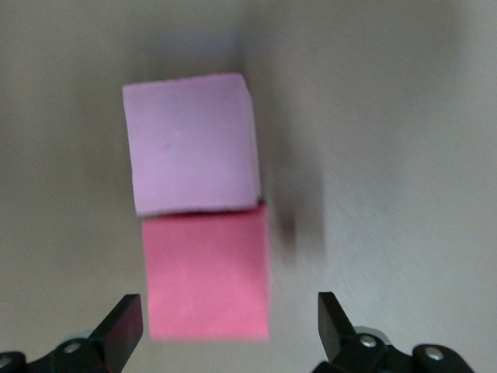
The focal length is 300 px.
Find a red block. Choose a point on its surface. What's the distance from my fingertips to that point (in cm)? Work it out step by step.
Where the fingertips would meet: at (230, 297), depth ≈ 16.4 cm
Red block: at (208, 272), depth ≈ 14.4 cm
Forward = object depth − fingertip depth = 14.4 − 16.4 = -2.0 cm
Right of the fingertips ≈ -0.9 cm
Down from the fingertips ≈ -1.9 cm
Total distance = √(forward² + right² + down²) = √((-2.0)² + (-0.9)² + (-1.9)²) = 2.9 cm
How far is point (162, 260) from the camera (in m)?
0.145
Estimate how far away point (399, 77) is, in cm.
18.8
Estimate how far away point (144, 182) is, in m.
0.141
